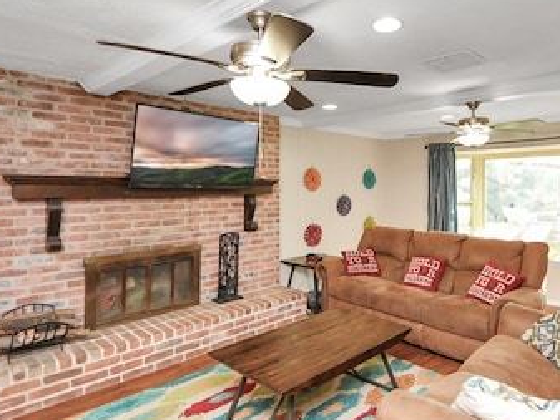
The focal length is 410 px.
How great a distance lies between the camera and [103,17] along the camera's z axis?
2237 millimetres

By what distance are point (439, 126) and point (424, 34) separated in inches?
140

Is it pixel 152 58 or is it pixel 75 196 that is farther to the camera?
pixel 75 196

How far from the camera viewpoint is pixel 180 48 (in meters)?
2.38

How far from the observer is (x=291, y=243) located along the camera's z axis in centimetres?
533

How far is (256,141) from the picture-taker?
4284 millimetres

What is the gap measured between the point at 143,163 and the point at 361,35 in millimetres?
2252

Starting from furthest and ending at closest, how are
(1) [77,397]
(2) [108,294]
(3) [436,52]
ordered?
(2) [108,294]
(1) [77,397]
(3) [436,52]

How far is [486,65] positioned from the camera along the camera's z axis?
2709 mm

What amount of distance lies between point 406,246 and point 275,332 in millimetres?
2005

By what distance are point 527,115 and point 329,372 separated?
3.96 m

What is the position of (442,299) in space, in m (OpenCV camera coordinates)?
(1.43, 0.77, 3.42)

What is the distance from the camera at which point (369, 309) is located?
392 centimetres

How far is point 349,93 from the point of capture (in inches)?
145

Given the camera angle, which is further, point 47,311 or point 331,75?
point 47,311

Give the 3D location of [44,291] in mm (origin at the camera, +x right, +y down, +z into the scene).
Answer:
(-1804, 615, 3447)

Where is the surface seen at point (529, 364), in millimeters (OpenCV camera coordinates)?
(1429, 873, 2216)

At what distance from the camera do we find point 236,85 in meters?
1.91

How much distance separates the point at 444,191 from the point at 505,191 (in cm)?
84

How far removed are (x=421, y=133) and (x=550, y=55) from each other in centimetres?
360

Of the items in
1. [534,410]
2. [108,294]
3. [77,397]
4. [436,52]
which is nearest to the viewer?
[534,410]

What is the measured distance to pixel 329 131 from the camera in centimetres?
569
